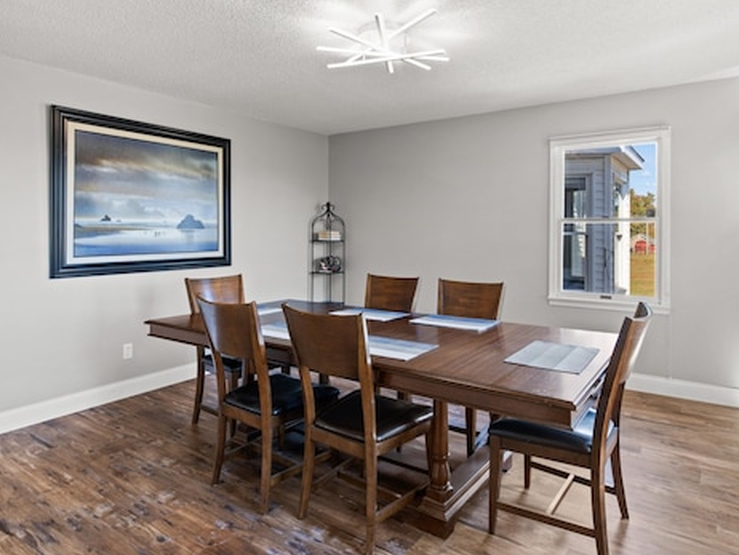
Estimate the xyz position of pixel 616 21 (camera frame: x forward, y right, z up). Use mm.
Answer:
(2521, 1332, 1378)

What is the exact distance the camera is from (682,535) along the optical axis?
2147mm

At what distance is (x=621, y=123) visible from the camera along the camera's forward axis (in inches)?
153

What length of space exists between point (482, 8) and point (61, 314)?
344 cm

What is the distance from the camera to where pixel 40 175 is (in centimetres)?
348

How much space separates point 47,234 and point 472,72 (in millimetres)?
3185

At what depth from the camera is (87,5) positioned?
2466 millimetres

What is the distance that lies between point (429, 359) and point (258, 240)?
10.9 ft

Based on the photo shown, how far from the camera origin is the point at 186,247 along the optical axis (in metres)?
4.38

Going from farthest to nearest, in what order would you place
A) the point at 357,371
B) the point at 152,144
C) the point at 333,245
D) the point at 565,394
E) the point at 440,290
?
the point at 333,245
the point at 152,144
the point at 440,290
the point at 357,371
the point at 565,394

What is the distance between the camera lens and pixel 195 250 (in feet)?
14.6

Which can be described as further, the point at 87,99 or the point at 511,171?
the point at 511,171

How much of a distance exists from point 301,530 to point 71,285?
257 centimetres

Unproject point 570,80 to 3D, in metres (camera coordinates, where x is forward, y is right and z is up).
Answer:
(3.55, 1.50, 1.47)

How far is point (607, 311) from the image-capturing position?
4071 millimetres

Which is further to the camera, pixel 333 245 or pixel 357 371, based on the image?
pixel 333 245

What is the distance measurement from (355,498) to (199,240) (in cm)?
282

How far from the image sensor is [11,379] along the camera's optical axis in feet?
11.3

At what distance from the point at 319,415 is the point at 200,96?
3059 millimetres

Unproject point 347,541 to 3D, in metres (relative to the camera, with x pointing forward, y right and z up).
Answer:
(2.17, -0.08, -1.09)

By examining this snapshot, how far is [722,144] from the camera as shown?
3495 mm

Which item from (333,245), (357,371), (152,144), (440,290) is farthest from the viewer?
(333,245)
